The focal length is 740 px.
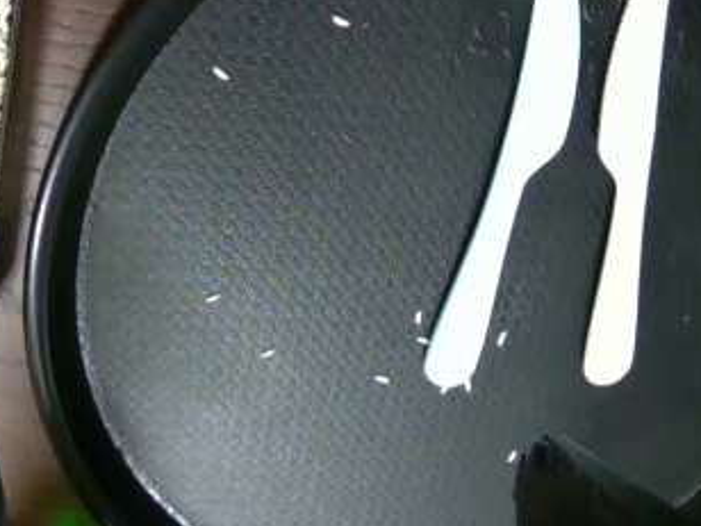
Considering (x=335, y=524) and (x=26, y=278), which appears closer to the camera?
(x=26, y=278)

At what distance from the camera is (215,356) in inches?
11.55

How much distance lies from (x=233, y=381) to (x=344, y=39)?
141mm

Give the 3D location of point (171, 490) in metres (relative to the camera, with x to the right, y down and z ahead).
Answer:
(-0.077, 0.097, 0.315)

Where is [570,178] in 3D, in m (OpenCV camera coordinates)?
(0.084, -0.033, 0.299)

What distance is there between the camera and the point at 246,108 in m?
0.255

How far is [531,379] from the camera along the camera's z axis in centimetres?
33.6

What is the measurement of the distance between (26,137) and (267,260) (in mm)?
99

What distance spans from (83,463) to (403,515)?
151 mm

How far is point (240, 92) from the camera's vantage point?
0.251 metres

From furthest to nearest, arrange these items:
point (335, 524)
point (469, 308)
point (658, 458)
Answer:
point (658, 458) → point (335, 524) → point (469, 308)

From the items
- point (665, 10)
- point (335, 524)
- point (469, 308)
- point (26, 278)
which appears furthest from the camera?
point (335, 524)

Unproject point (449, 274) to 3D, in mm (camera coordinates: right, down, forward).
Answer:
(38, 4, 304)

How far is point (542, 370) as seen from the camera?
33.5 centimetres

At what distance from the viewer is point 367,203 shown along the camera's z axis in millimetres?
282

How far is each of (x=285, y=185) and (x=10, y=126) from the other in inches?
3.91

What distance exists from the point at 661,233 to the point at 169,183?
20.1cm

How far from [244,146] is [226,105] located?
16 mm

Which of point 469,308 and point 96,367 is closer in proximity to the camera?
point 96,367

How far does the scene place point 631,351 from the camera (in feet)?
1.120

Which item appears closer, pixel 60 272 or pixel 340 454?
pixel 60 272

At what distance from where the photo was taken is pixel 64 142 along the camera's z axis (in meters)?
0.230

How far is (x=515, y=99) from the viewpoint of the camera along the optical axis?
0.915 ft
